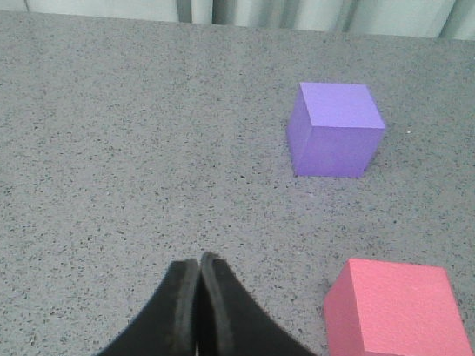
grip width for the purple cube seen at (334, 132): 90 millimetres
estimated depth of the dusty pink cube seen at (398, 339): 233 millimetres
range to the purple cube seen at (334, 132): 353 millimetres
